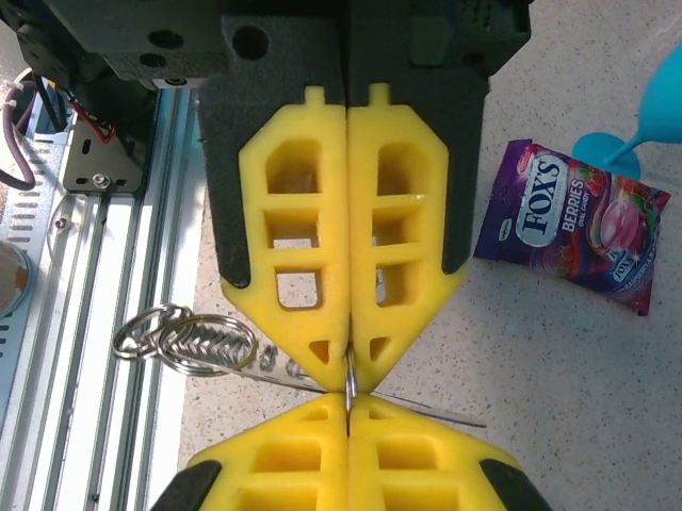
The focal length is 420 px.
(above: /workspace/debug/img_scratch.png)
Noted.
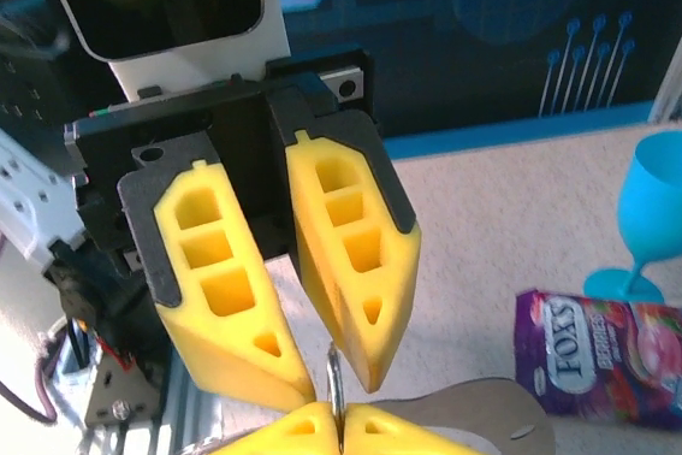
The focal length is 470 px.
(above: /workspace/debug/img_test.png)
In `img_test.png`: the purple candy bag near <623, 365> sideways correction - 24 cm right
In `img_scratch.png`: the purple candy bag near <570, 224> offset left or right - 20 cm right
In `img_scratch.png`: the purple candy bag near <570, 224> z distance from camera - 38 cm
